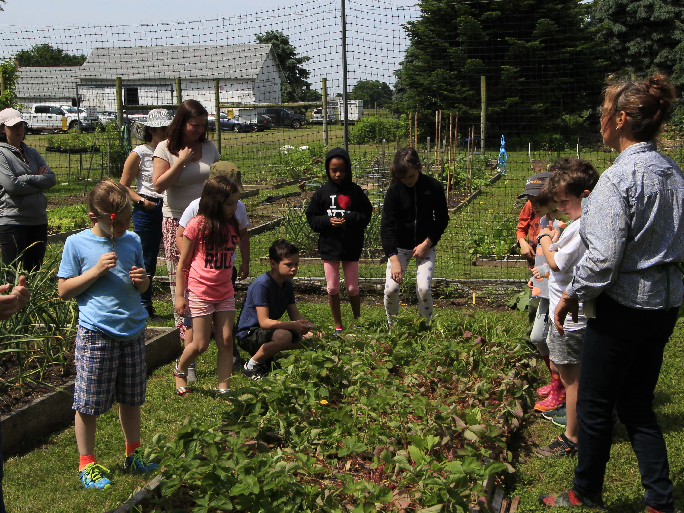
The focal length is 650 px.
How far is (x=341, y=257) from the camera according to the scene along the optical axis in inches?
212

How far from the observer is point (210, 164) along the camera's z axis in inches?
194

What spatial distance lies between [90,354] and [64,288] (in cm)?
36

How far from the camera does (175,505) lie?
280 cm

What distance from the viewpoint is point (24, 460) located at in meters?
3.54

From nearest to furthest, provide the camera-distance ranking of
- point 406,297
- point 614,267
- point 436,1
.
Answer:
point 614,267 < point 406,297 < point 436,1

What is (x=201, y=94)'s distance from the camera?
2261 cm

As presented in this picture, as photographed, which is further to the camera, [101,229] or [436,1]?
[436,1]

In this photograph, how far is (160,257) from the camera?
843 centimetres

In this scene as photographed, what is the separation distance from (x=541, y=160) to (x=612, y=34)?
2109 cm

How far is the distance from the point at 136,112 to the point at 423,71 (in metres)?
4.94

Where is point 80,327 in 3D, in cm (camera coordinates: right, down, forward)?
(-135, 37, 333)

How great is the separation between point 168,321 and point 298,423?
2700 millimetres

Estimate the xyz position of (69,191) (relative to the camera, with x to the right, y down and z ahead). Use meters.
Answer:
(-6.11, -1.46, 14.39)

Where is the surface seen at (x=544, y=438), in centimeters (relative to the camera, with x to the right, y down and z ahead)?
(120, 107, 384)

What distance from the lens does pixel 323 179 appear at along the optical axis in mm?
14244

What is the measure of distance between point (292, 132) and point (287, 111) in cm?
754

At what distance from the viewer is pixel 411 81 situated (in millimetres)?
11830

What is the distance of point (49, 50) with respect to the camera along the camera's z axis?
7489cm

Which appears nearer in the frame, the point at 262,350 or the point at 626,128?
the point at 626,128

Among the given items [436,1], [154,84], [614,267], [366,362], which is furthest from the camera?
[436,1]

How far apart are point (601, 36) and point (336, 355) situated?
30097mm

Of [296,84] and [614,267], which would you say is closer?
[614,267]
